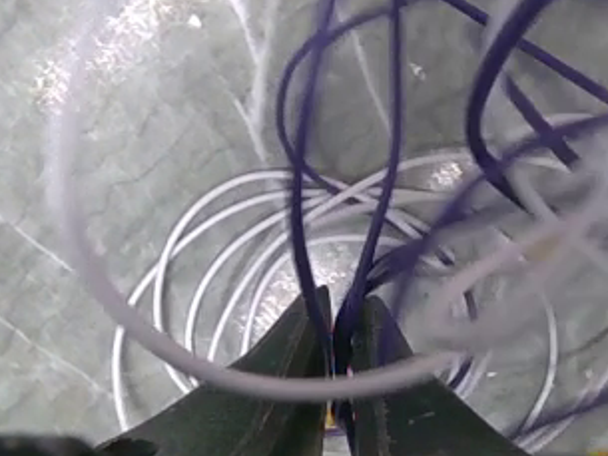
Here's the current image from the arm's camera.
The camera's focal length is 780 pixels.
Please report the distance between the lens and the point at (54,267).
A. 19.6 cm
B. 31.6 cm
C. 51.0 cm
A.
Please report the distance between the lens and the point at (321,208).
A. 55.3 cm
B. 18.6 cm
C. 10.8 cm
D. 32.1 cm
B.
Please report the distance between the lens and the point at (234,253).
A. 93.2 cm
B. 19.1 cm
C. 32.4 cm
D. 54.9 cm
B.
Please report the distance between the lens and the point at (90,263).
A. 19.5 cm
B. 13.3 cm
A.
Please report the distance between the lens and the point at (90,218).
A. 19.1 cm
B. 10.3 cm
A.
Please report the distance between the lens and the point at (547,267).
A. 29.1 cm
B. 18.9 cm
B.
